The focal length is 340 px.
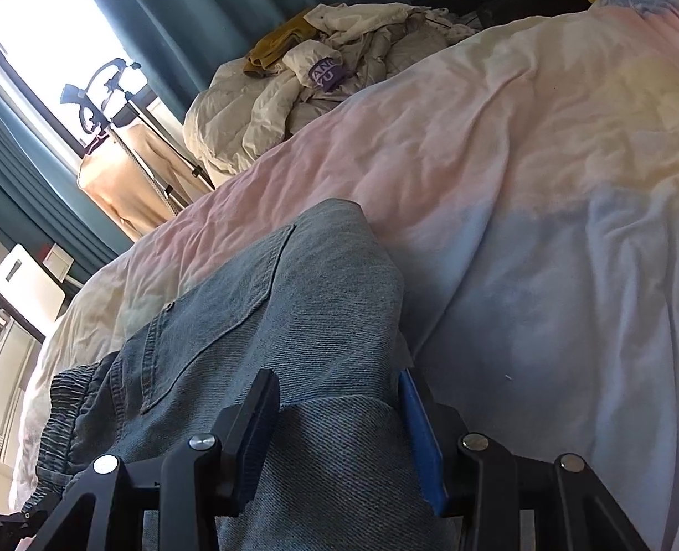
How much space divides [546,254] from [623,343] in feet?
0.266

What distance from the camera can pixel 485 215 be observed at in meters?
0.237

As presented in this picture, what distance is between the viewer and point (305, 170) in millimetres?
392

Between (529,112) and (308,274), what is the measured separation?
0.277 meters

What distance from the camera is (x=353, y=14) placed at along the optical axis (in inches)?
29.74

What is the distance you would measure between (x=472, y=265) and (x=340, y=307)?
110 millimetres

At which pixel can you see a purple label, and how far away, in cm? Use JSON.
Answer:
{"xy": [323, 66], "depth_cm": 75.6}

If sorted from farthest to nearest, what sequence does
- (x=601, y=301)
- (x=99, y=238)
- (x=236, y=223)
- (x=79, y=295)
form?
(x=99, y=238), (x=79, y=295), (x=236, y=223), (x=601, y=301)

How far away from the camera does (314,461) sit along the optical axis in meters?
0.101

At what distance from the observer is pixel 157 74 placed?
3.399 feet

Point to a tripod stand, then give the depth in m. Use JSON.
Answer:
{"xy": [107, 94], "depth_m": 0.847}

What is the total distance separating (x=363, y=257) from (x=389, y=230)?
10.3cm

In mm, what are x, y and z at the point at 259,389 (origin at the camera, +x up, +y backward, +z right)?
(-38, -107, -27)

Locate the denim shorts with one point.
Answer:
(273,315)

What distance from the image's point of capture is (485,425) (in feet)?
0.504

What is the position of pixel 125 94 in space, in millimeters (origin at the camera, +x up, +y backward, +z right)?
(625, -863, -720)

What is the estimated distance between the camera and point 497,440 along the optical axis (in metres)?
0.146

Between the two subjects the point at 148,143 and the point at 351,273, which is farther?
the point at 148,143

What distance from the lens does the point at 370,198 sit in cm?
30.8

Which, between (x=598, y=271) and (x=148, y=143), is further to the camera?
(x=148, y=143)
